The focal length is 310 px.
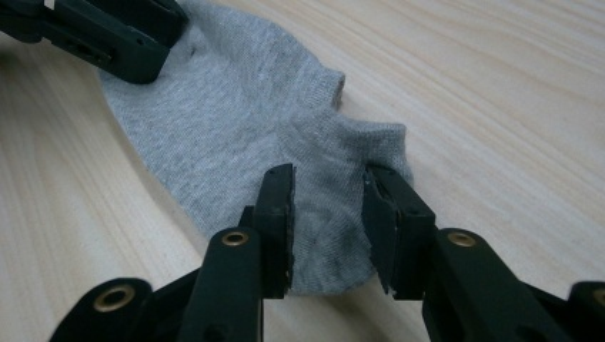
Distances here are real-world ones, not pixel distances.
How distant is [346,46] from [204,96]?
7.5 cm

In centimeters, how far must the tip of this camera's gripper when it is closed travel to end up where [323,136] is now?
2.5

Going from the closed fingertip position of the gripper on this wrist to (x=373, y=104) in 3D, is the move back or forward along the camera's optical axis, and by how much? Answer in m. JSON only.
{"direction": "forward", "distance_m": 0.026}

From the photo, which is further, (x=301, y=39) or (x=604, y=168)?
(x=301, y=39)

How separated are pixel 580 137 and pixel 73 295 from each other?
0.205 metres

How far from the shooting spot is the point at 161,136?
12.0 centimetres

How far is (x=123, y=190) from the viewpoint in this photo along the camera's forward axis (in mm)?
135

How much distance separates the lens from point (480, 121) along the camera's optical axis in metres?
0.129

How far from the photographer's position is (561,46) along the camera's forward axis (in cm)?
14.0

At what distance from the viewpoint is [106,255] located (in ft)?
0.404

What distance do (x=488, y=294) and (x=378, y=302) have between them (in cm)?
5.7

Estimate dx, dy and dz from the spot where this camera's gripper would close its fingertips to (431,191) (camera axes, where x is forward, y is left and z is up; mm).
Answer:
(6, -41, -1)

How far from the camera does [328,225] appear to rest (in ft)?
0.298

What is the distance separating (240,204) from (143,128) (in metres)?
0.059

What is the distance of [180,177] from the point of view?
0.108m

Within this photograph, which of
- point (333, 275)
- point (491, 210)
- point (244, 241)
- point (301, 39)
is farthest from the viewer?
point (301, 39)

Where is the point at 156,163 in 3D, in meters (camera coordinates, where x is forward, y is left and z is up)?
(0.115, 0.054, 0.003)

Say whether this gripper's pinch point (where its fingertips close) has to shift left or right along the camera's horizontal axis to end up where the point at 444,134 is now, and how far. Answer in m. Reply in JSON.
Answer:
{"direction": "right", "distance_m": 0.050}

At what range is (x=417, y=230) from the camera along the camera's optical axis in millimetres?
68

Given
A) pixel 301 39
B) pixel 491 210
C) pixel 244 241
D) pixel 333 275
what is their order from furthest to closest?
1. pixel 301 39
2. pixel 491 210
3. pixel 333 275
4. pixel 244 241

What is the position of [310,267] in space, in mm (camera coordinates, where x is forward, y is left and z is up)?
(89, -2, -28)

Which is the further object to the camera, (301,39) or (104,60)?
(301,39)

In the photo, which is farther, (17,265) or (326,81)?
(17,265)

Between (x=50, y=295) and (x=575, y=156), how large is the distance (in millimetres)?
209

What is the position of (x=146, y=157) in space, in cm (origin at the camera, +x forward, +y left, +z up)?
(11.8, 5.9, 0.5)

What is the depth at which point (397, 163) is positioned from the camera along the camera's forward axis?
0.091 m
